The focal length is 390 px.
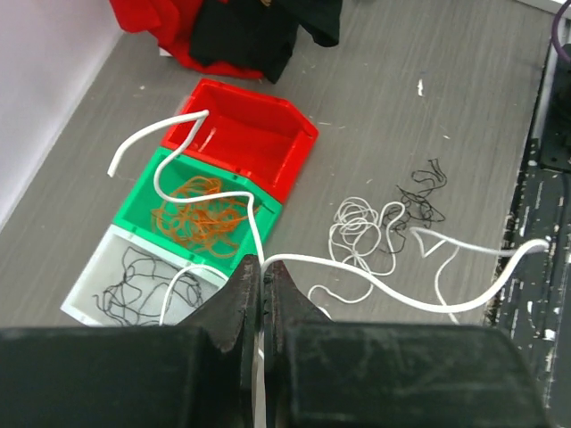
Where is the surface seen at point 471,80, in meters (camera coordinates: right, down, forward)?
(0.269, -0.193, 0.570)

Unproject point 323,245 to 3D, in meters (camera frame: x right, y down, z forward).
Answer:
(0.049, 0.042, 0.514)

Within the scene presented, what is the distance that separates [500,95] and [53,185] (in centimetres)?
69.8

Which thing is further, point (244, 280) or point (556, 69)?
point (556, 69)

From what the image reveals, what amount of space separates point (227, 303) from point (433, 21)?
0.663 m

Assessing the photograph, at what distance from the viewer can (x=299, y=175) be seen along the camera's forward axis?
0.556m

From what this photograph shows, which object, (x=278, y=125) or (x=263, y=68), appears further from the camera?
(x=263, y=68)

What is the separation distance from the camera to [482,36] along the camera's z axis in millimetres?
595

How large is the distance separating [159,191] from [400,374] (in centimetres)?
51.3

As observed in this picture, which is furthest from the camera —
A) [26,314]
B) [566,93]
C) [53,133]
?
[53,133]

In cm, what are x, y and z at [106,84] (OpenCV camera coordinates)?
(-32.3, -23.4, 67.7)

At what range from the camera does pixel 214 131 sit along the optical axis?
0.601 meters

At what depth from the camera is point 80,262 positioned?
557mm

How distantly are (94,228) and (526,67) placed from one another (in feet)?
2.223

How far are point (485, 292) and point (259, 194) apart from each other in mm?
295

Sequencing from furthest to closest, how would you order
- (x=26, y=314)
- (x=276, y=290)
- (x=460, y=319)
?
(x=26, y=314) → (x=460, y=319) → (x=276, y=290)

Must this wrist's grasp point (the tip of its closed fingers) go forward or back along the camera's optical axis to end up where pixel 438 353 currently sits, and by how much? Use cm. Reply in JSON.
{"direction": "back", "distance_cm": 11.5}

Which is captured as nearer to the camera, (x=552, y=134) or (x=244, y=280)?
(x=244, y=280)

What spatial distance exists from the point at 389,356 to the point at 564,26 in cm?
73.6

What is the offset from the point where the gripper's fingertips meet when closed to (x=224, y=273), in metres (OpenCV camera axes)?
(-0.063, 0.052, 0.306)

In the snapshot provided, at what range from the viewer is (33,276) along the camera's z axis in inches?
22.05

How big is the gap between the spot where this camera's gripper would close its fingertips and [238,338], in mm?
77

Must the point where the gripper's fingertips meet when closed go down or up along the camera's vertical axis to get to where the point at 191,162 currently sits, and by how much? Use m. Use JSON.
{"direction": "up", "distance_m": 0.086}

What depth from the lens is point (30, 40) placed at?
58.3cm

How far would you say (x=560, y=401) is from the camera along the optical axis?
1.359 feet

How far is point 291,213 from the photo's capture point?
21.14 inches

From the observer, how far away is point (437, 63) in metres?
0.589
